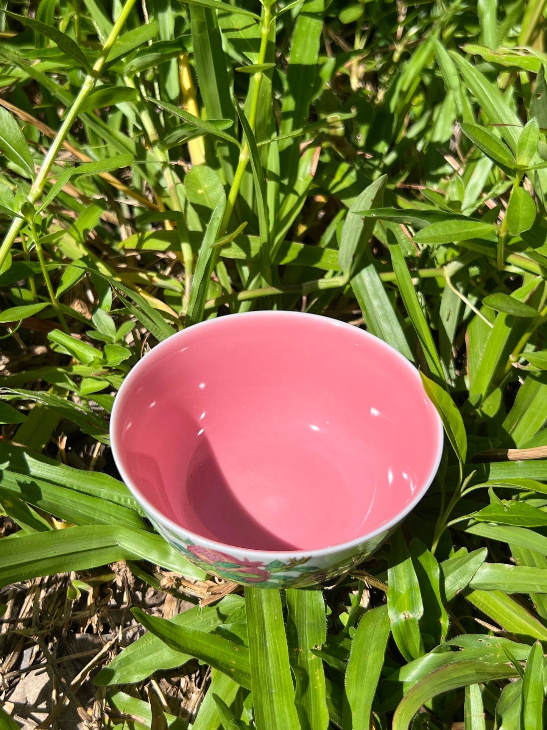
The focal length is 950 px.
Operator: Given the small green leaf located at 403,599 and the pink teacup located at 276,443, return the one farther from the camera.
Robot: pink teacup
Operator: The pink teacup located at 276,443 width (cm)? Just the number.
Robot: 9.6
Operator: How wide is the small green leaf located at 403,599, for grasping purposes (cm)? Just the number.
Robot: 0.9
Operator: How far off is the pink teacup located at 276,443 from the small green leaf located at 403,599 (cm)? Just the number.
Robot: 7.3
